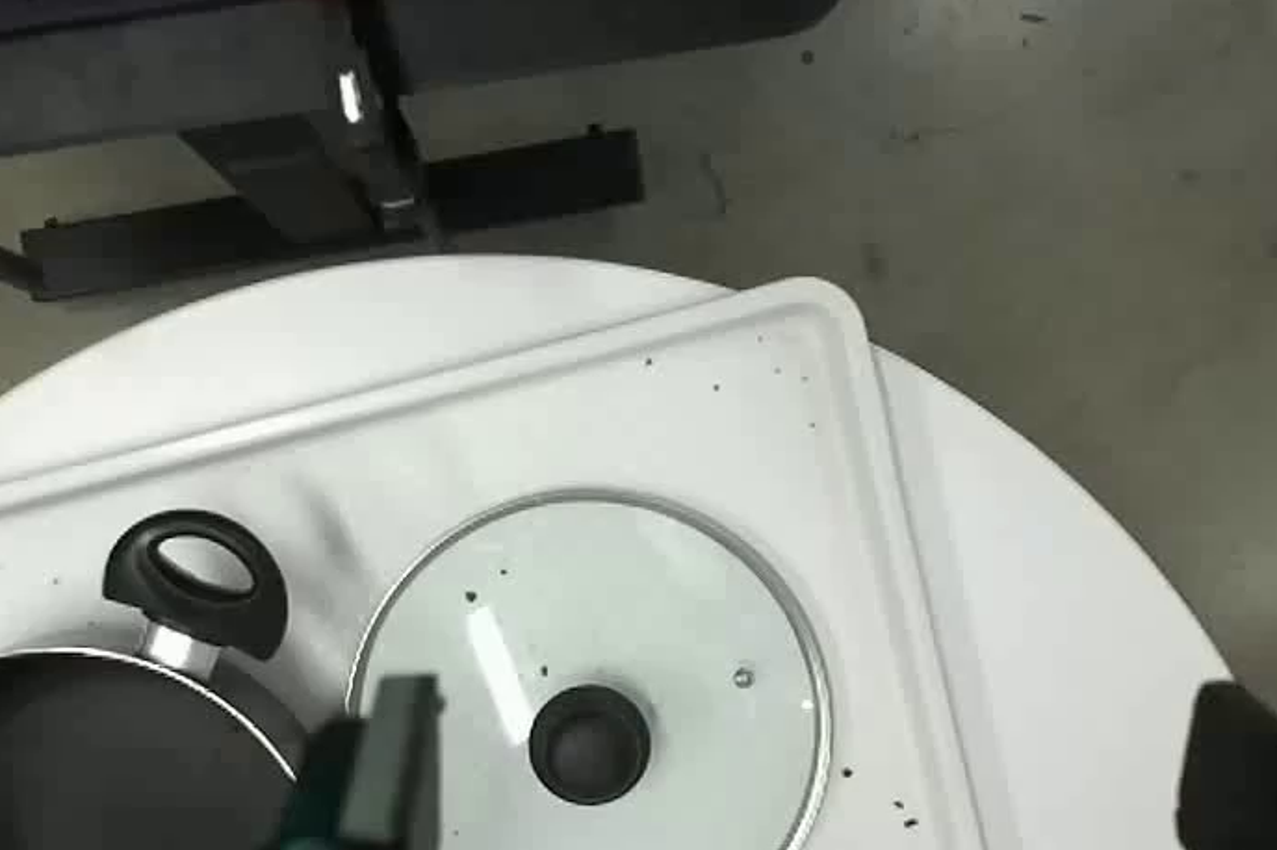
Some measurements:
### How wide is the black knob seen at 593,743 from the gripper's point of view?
about 59 millimetres

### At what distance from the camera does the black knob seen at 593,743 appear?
about 644 millimetres

